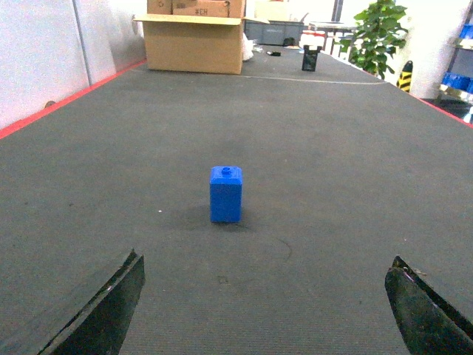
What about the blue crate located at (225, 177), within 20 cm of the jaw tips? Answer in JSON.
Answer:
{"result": false}
